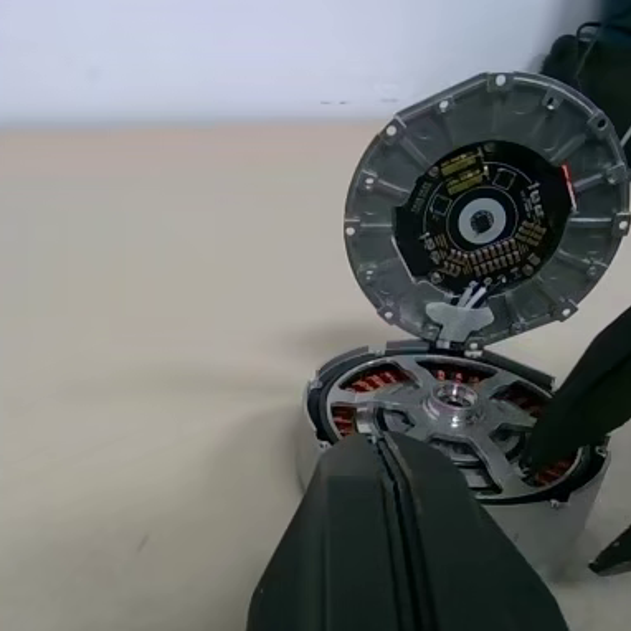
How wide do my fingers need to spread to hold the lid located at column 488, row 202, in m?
I'd put it at 0.082 meters.
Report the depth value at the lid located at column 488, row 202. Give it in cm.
About 19.5 centimeters from the camera.
